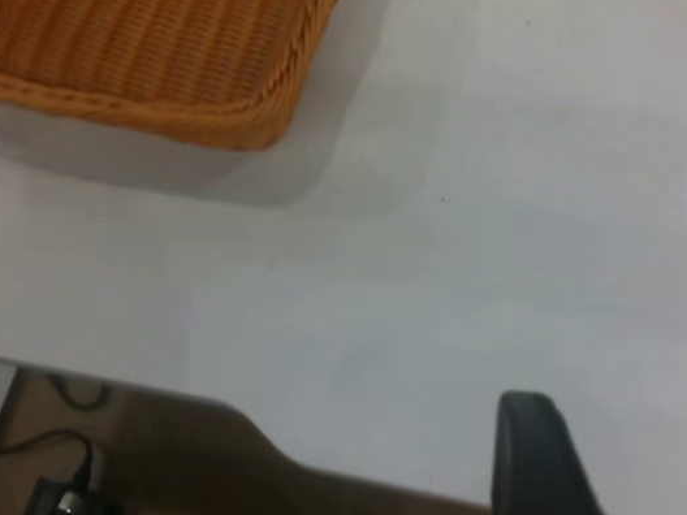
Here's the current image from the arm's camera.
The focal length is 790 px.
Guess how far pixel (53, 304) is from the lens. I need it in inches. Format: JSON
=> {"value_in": 18.5}
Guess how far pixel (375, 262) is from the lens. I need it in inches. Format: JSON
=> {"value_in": 18.2}
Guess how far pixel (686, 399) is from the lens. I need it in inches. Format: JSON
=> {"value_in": 16.4}
